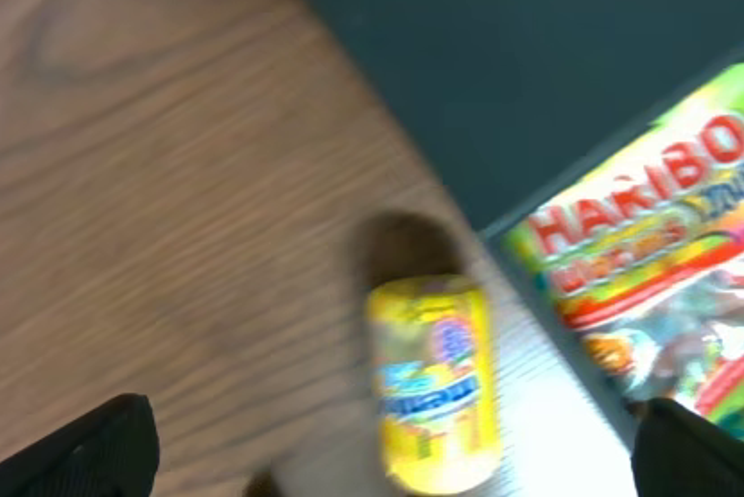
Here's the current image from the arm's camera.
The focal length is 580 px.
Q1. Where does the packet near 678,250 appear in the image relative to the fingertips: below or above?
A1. above

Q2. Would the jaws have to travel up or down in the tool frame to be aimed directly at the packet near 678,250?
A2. down

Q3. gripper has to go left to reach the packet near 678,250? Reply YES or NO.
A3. NO

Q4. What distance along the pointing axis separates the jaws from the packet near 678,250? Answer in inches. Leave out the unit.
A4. 6.5

